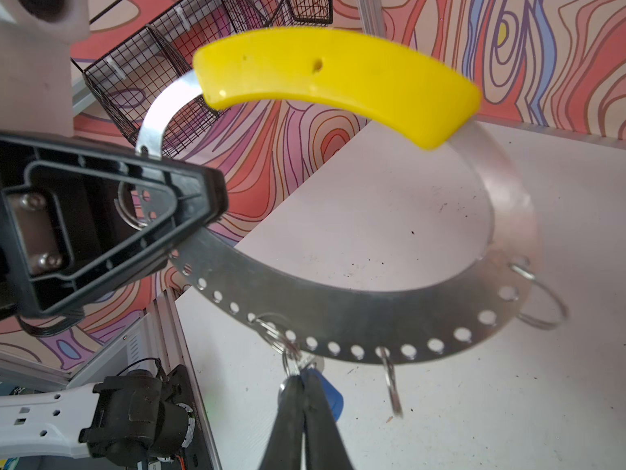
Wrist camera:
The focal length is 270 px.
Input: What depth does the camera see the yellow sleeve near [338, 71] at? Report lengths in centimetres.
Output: ~7.2 cm
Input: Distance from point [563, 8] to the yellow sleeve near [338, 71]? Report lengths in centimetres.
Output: ~55.0 cm
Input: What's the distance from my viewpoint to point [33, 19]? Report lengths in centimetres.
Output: ~10.4 cm
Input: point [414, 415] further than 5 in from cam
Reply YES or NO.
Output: YES
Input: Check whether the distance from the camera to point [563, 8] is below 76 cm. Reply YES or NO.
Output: YES
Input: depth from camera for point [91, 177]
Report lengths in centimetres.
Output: ~11.1 cm
